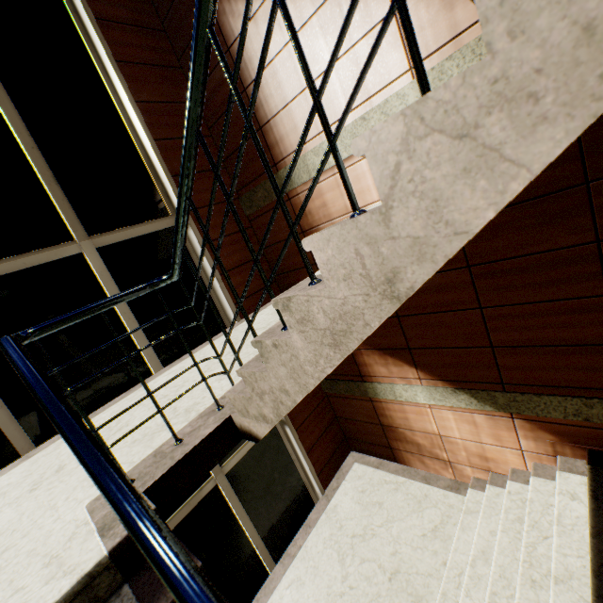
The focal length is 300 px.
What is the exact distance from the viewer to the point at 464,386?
3.90 meters

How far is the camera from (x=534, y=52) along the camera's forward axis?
490 mm

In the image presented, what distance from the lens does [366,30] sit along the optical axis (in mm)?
2900

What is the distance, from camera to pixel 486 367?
361cm

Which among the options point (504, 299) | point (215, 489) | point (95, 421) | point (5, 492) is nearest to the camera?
point (5, 492)

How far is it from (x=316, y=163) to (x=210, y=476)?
4.45 meters

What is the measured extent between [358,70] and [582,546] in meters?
4.98

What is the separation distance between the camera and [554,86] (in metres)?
0.49

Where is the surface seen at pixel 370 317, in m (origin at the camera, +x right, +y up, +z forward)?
(0.21, -0.05, 0.93)

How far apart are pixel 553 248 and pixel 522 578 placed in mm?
3072

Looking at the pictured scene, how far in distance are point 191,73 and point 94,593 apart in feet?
6.73

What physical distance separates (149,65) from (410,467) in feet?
24.2

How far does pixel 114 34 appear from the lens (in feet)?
12.8

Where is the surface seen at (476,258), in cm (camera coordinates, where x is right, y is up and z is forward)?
(184, 45, 317)

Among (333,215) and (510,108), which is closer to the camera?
(510,108)

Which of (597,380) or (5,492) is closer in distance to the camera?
(5,492)

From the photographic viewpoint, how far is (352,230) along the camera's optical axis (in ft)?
2.74

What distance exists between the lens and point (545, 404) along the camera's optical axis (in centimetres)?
334

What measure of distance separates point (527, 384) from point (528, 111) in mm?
3807

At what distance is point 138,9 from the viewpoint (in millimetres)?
4184

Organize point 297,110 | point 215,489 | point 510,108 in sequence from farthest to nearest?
point 215,489 → point 297,110 → point 510,108

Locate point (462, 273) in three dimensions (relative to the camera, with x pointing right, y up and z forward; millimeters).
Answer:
(1767, 306, 3316)

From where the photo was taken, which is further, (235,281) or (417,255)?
(235,281)
